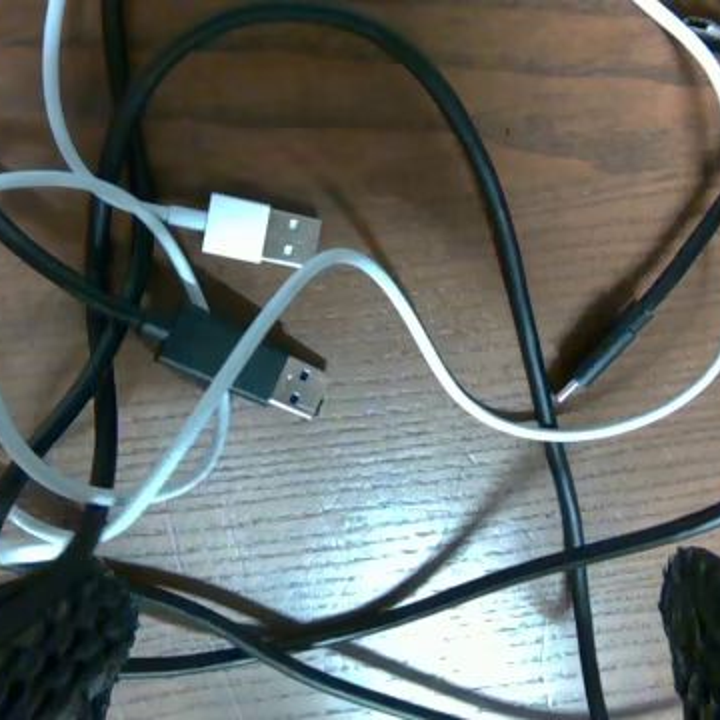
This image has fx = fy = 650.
Which direction, left or right, aligns the end effector with the black USB plug seen at (281, 381)? Answer in a sentence.
Answer: That's left.
How much more forward travel do the fingers need to be level with the black USB plug seen at (281, 381) (cm)? Tell me briefly.
Answer: Roughly 6.8 centimetres.
